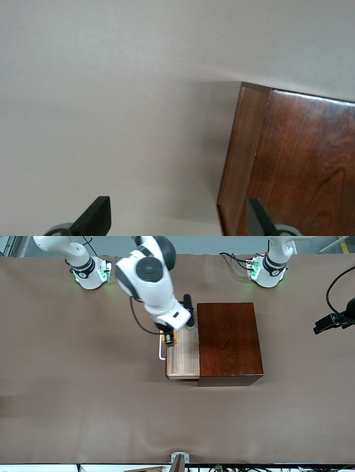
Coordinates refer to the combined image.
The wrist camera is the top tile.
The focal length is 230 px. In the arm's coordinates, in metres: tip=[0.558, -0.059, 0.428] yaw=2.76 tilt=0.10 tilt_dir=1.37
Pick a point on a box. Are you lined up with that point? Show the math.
Box: pixel (311, 167)
Spot straight below the gripper: (186, 115)
Gap right in the picture ≈ 0.220 m
Gap up in the picture ≈ -0.063 m
Picture right, in the arm's axes = (cos(yaw), sin(yaw)) = (cos(2.76), sin(2.76)) = (-0.928, 0.372)
Picture up, in the arm's axes = (-sin(yaw), cos(yaw)) = (-0.372, -0.928)
Move = gap right × picture right + gap up × picture up = 0.220 × (-0.928, 0.372) + (-0.063) × (-0.372, -0.928) = (-0.181, 0.140) m
Target = tip + move = (0.558, -0.059) + (-0.181, 0.140) = (0.377, 0.081) m
Length of the move = √((-0.181)² + 0.140²) = 0.229 m
Lined up (within 0.02 m)? 0.229 ≥ 0.02, so no
